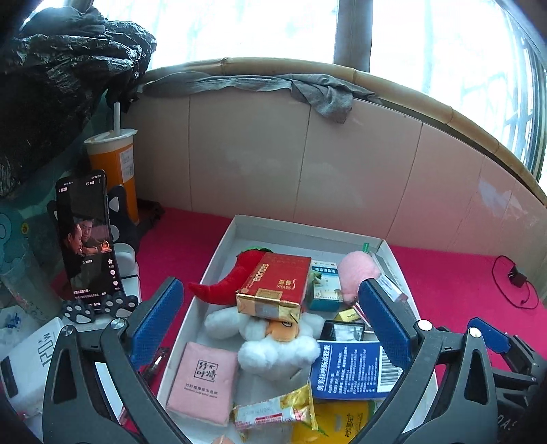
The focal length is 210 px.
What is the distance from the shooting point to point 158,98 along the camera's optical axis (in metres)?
0.29

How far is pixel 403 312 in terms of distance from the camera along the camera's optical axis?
0.237 feet

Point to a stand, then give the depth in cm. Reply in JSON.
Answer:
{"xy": [126, 262], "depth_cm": 21.7}

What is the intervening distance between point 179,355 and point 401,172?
0.41m

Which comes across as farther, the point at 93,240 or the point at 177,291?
the point at 93,240

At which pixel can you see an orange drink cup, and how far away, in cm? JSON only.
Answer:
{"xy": [114, 171], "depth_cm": 23.4}

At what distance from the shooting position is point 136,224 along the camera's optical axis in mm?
312

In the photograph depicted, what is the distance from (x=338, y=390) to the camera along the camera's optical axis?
0.11 m

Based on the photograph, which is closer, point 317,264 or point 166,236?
point 317,264

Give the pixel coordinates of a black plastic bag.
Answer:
(51, 84)

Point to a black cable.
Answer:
(512, 283)

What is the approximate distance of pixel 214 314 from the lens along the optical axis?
0.19 m

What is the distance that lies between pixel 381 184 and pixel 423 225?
0.14m

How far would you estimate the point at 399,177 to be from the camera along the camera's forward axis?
1.037 ft

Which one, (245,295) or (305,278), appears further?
(305,278)

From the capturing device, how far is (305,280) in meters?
0.18

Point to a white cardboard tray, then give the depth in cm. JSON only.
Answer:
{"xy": [218, 253], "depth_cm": 25.8}

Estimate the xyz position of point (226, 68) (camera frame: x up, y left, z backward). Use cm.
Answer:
(25.1, 7.2, -26.8)

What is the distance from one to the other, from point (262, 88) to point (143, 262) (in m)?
0.31

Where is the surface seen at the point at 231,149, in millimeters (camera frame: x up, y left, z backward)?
(123, 65, -328)

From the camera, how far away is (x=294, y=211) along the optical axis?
37.6 cm

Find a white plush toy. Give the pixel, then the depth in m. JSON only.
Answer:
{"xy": [273, 345], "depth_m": 0.145}

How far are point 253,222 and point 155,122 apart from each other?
0.846 ft
